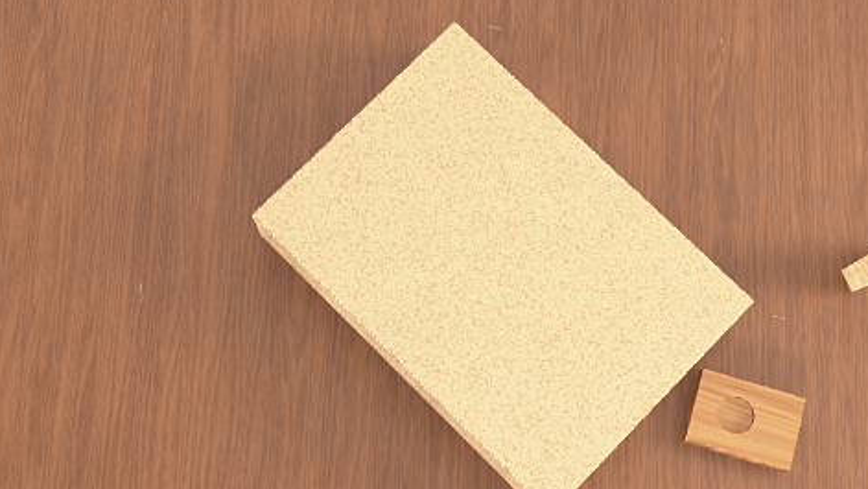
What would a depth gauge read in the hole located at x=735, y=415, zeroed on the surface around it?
0.5 centimetres.
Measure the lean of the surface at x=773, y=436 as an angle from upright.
90 deg.
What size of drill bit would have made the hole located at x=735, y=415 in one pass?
2.2 centimetres.
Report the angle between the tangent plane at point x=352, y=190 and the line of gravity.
90 deg.
